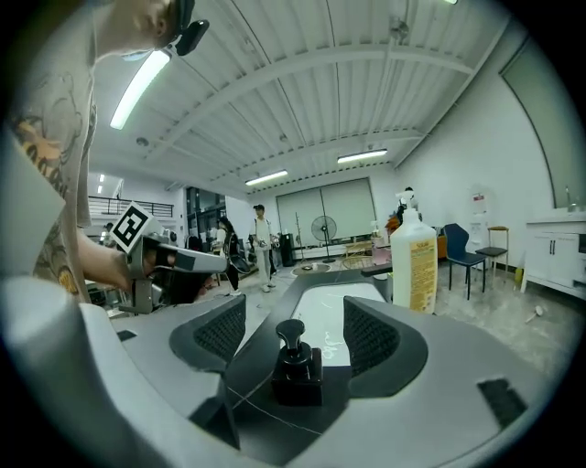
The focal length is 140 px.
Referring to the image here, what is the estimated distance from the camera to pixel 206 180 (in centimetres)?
342.4

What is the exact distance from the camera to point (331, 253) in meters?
4.245

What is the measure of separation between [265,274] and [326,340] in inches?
97.09

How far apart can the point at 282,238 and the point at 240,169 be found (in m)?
2.299

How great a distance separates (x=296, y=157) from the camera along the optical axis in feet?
9.832

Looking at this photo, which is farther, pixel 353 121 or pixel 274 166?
pixel 274 166

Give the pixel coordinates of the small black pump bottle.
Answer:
[296, 366]

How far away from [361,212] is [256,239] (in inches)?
140.36

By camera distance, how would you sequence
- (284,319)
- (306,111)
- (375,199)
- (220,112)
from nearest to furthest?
(284,319) < (220,112) < (306,111) < (375,199)

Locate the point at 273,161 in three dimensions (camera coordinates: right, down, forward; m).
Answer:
(-0.480, -1.728, 3.164)

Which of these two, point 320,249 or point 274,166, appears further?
point 320,249

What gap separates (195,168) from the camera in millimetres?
2781

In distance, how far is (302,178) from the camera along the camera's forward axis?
4.697 meters

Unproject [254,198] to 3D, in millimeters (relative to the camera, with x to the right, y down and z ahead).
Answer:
(-1481, -1255, 5101)

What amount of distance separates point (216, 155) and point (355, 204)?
4.254m

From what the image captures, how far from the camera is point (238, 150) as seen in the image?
259.6 centimetres

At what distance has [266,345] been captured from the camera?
279 mm

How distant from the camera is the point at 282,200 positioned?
481.2cm
